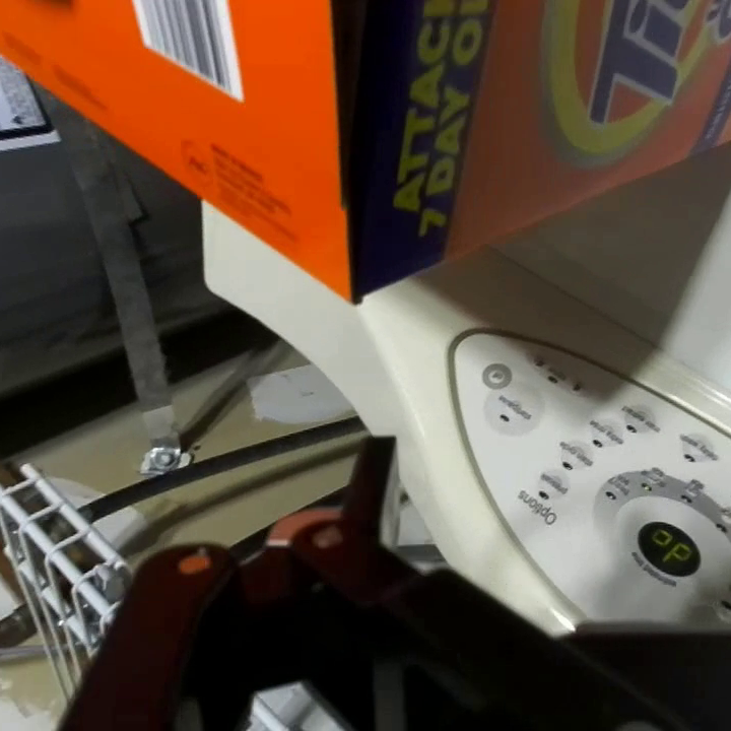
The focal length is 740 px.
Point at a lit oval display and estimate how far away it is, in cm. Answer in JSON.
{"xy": [668, 548], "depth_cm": 39.3}
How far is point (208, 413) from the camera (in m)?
0.941
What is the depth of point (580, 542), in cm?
40.1
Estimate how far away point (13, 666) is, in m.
0.627
